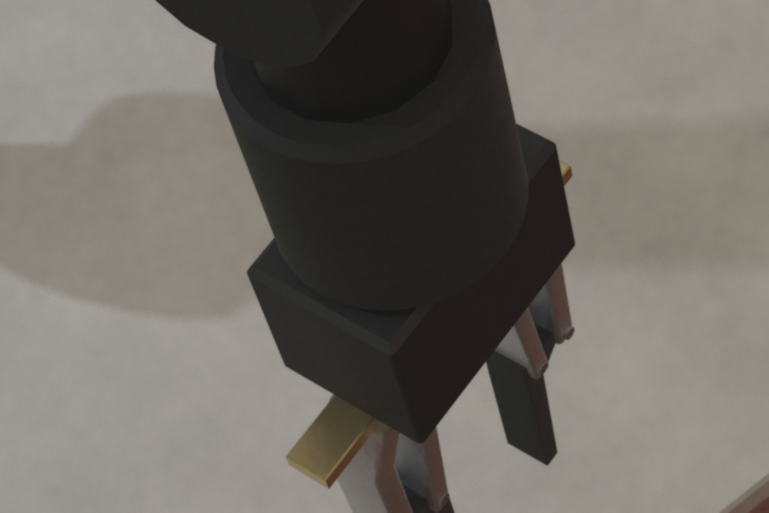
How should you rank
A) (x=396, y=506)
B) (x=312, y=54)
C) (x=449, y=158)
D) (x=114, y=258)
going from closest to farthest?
(x=312, y=54), (x=449, y=158), (x=396, y=506), (x=114, y=258)

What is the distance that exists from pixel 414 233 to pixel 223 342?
454mm

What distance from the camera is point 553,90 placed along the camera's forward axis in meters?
1.11

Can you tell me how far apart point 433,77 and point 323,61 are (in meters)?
0.03

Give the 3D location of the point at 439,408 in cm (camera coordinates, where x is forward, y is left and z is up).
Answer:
(67.7, -1.5, -4.2)

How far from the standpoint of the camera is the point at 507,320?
2.258 feet

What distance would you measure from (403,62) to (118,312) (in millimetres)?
510

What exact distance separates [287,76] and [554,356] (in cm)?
49.1

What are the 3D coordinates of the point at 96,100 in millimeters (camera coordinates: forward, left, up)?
(1113, 131, 71)

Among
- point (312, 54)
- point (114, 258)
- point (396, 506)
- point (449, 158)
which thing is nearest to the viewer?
point (312, 54)

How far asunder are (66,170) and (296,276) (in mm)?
462

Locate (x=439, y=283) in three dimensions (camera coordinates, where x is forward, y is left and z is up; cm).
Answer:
(63.1, -1.4, -0.7)

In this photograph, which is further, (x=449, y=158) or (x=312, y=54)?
(x=449, y=158)

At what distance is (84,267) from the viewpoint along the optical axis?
107.4 centimetres

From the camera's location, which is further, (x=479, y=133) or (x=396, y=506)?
(x=396, y=506)

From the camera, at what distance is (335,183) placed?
0.59 metres

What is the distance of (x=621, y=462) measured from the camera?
40.34 inches

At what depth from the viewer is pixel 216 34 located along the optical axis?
0.55 meters

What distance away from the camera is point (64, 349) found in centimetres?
105.6

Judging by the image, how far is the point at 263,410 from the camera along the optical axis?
1040 millimetres

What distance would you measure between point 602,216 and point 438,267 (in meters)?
0.46

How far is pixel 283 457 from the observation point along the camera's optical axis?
1.03 m
